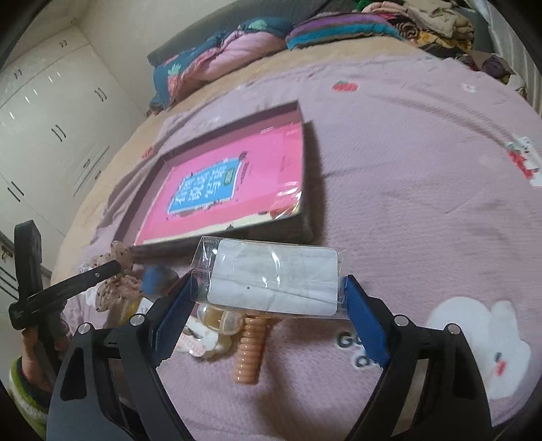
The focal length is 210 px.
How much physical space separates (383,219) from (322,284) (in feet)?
0.307

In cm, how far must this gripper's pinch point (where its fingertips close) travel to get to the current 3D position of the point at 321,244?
6.5

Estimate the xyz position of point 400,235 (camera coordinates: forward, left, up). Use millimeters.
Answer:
(145, -107, -11)

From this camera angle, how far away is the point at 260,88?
487 mm

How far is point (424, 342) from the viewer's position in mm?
51

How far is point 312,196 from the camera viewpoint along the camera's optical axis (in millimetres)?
209

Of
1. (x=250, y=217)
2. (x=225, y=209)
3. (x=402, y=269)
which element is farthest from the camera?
(x=225, y=209)

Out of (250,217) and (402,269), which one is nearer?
(402,269)

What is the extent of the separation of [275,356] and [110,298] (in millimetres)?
217

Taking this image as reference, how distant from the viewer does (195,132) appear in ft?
1.538

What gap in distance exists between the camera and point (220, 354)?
152mm

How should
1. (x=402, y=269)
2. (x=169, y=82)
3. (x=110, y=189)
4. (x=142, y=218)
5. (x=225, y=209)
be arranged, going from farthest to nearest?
1. (x=169, y=82)
2. (x=110, y=189)
3. (x=142, y=218)
4. (x=225, y=209)
5. (x=402, y=269)

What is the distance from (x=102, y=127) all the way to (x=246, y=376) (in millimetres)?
2839

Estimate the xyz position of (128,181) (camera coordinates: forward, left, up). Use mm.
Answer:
(478, 395, 114)

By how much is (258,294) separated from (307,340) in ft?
0.215

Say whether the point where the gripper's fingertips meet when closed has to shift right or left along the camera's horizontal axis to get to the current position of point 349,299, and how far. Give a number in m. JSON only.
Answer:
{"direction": "right", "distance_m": 0.040}

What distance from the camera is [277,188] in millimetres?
233

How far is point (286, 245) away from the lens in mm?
119

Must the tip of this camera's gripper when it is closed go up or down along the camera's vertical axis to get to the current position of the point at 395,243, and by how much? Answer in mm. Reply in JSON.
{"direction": "up", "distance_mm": 20}

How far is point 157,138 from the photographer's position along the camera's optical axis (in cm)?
61.5

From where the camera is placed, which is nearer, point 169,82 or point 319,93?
point 319,93

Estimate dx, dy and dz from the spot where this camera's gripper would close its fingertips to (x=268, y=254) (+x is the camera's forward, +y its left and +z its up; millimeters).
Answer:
(-13, 1, 18)

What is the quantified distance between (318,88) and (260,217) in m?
0.335

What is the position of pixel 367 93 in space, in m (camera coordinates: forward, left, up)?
(0.285, -0.173, 0.228)

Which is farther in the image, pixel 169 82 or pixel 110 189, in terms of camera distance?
pixel 169 82

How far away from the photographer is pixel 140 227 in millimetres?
322

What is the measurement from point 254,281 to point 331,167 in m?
0.164
